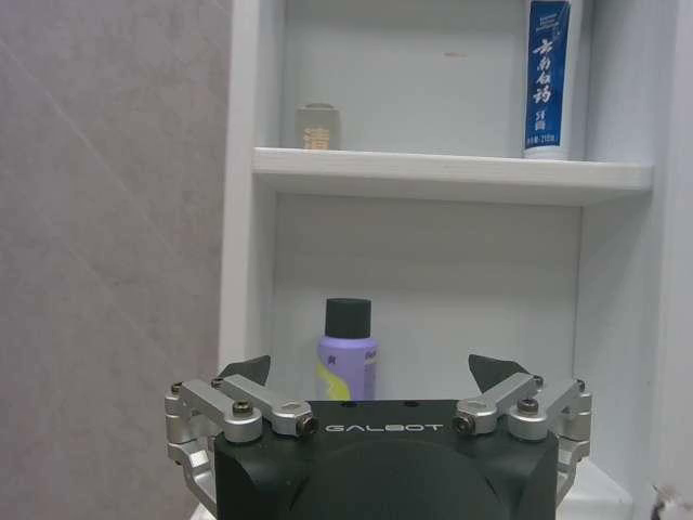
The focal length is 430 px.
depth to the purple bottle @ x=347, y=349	30.2 cm
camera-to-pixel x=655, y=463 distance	25.9 cm
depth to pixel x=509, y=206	37.3 cm
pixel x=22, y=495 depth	38.4 cm
